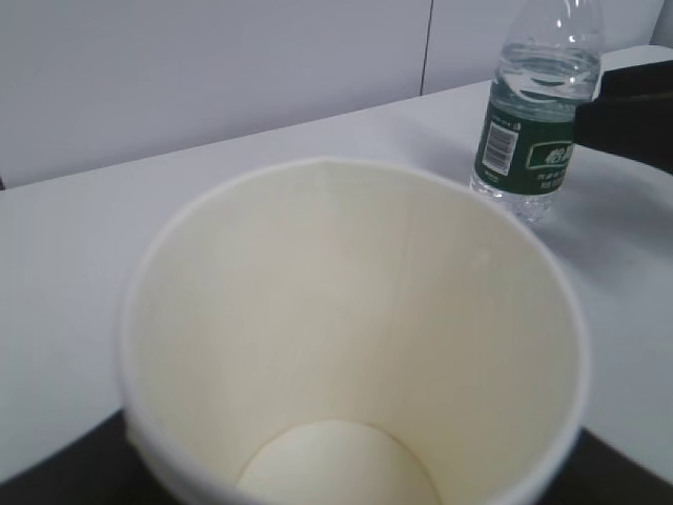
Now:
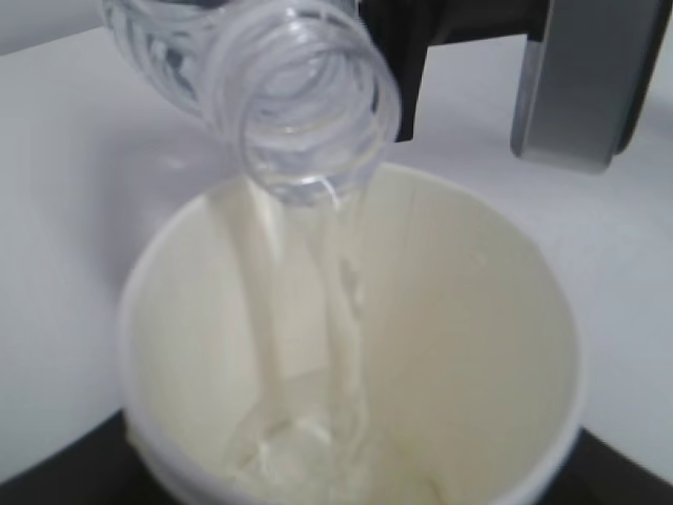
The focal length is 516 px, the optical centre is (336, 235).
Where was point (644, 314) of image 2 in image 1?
out of view
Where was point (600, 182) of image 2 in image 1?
out of view
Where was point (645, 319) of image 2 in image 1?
out of view
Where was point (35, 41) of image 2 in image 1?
[250, 127]
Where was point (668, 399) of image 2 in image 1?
out of view
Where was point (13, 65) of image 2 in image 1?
[233, 146]
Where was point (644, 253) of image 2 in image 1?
out of view
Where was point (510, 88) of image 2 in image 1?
out of view
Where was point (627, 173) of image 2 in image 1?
out of view
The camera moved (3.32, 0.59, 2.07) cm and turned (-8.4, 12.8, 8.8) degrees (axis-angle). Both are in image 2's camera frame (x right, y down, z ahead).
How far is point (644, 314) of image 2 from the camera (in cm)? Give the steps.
Same point in image 1: out of view, so can't triangulate
Depth ≈ 23.6 cm
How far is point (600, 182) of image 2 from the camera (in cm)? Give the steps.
Same point in image 1: out of view, so can't triangulate
Depth ≈ 30.4 cm
